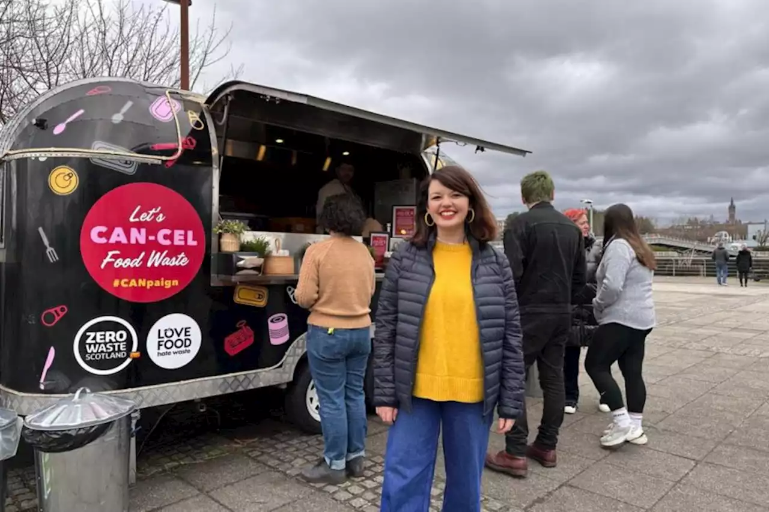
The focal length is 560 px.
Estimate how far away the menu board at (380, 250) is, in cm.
573.0
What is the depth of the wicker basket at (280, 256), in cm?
423.4
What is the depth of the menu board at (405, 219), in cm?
658.6
